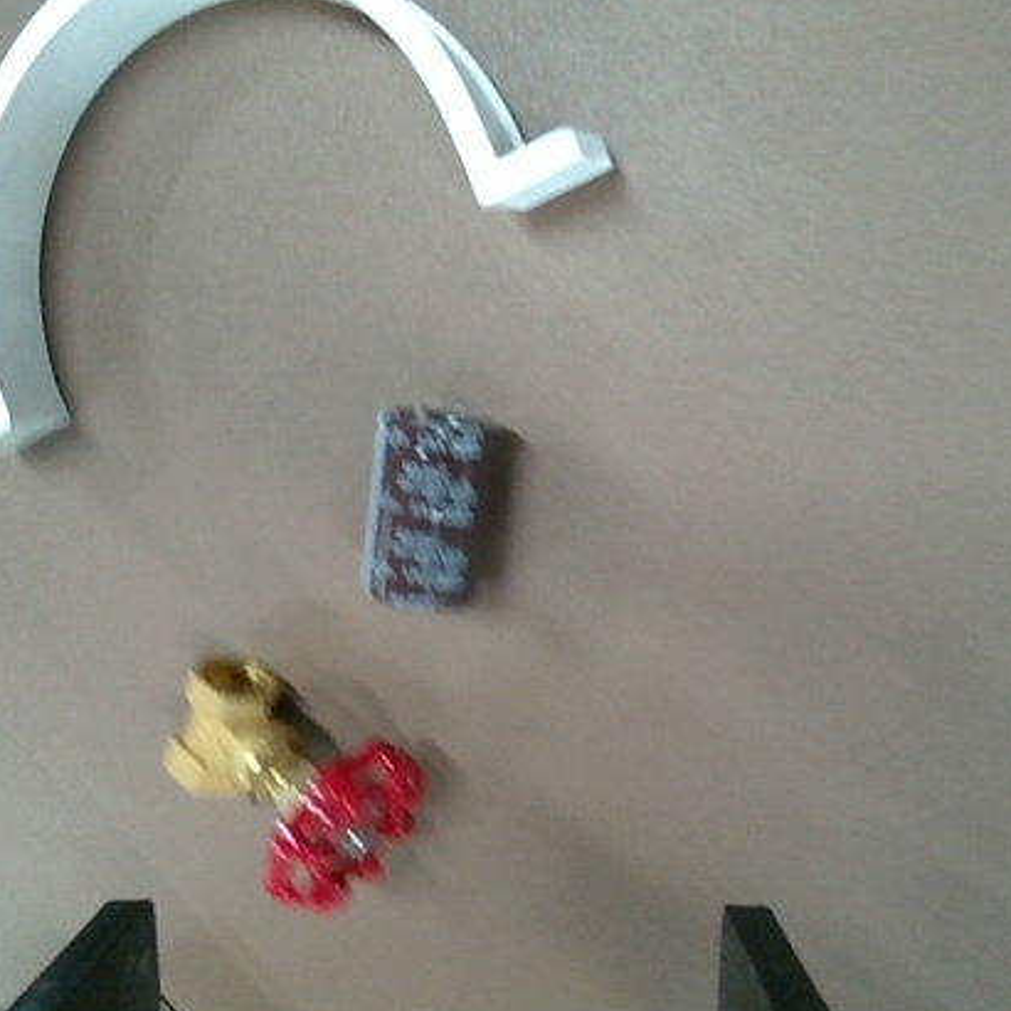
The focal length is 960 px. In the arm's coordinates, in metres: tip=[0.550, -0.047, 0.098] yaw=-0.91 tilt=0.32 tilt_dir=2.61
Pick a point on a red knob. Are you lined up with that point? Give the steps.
Red knob: pixel (346, 824)
Spot straight below the gripper: (572, 746)
Error right in the picture ≈ -0.050 m
Error up in the picture ≈ -0.012 m
Picture right, in the arm's axes = (cos(yaw), sin(yaw)) = (cos(-0.91), sin(-0.91)) = (0.614, -0.790)
Picture up, in the arm's axes = (-sin(yaw), cos(yaw)) = (0.790, 0.614)
Move = error right × picture right + error up × picture up = -0.050 × (0.614, -0.790) + (-0.012) × (0.790, 0.614) = (-0.040, 0.032) m
Target = tip + move = (0.550, -0.047) + (-0.040, 0.032) = (0.510, -0.015) m
Distance to move = √((-0.040)² + 0.032²) = 0.051 m
Lined up (within 0.02 m)? 0.051 ≥ 0.02, so no
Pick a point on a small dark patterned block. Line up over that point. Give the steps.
Small dark patterned block: pixel (430, 509)
Spot straight below the gripper: (572, 746)
Error right in the picture ≈ -0.028 m
Error up in the picture ≈ 0.068 m
Picture right, in the arm's axes = (cos(yaw), sin(yaw)) = (cos(-0.91), sin(-0.91)) = (0.614, -0.790)
Picture up, in the arm's axes = (-sin(yaw), cos(yaw)) = (0.790, 0.614)
Move = error right × picture right + error up × picture up = -0.028 × (0.614, -0.790) + 0.068 × (0.790, 0.614) = (0.037, 0.064) m
Target = tip + move = (0.550, -0.047) + (0.037, 0.064) = (0.587, 0.017) m
Distance to move = √(0.037² + 0.064²) = 0.074 m
Lined up before the move (within 0.02 m)? 0.074 ≥ 0.02, so no
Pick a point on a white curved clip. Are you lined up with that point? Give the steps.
White curved clip: pixel (20, 213)
Spot straight below the gripper: (572, 746)
Error right in the picture ≈ -0.153 m
Error up in the picture ≈ 0.147 m
Picture right, in the arm's axes = (cos(yaw), sin(yaw)) = (cos(-0.91), sin(-0.91)) = (0.614, -0.790)
Picture up, in the arm's axes = (-sin(yaw), cos(yaw)) = (0.790, 0.614)
Move = error right × picture right + error up × picture up = -0.153 × (0.614, -0.790) + 0.147 × (0.790, 0.614) = (0.022, 0.211) m
Target = tip + move = (0.550, -0.047) + (0.022, 0.211) = (0.572, 0.164) m
Distance to move = √(0.022² + 0.211²) = 0.212 m
Lined up (within 0.02 m)? 0.212 ≥ 0.02, so no
